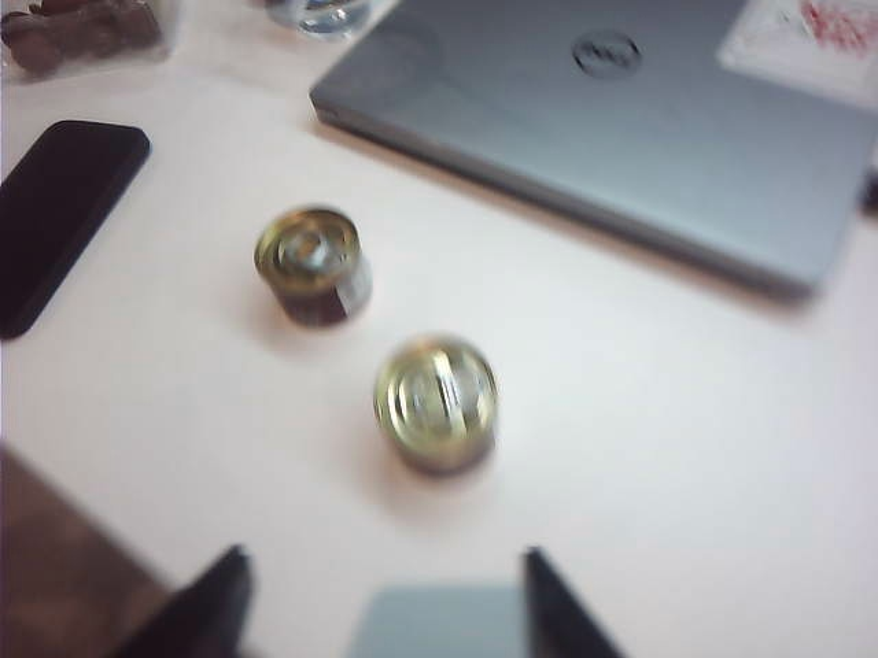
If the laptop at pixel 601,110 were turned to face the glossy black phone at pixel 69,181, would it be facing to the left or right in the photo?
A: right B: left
B
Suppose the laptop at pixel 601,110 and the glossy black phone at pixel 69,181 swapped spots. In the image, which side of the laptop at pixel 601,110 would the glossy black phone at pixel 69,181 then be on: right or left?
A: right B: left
A
